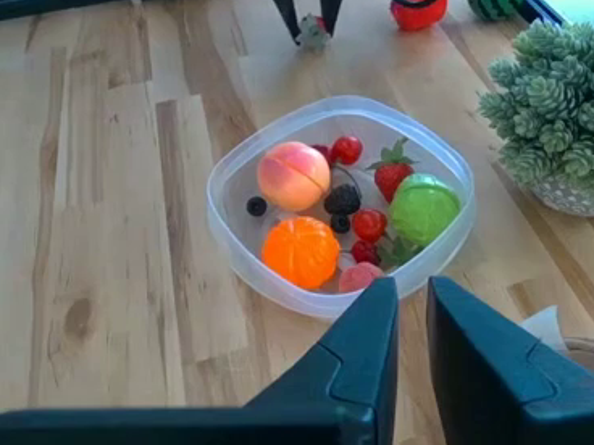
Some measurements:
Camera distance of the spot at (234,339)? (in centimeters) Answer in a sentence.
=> The camera's distance to the spot at (234,339) comes out to 37.1cm.
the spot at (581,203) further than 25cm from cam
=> yes
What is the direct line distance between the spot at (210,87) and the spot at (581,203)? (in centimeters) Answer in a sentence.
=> Going straight from the spot at (210,87) to the spot at (581,203) covers 38.3cm.
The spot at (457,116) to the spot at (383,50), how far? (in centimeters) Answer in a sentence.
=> The real-world distance between the spot at (457,116) and the spot at (383,50) is approximately 13.8cm.
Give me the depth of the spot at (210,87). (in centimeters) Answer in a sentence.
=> Seen from the camera, the spot at (210,87) lies at a depth of 56.6cm.
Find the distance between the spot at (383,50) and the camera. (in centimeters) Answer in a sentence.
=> From the lens, the spot at (383,50) is about 58.8cm away.
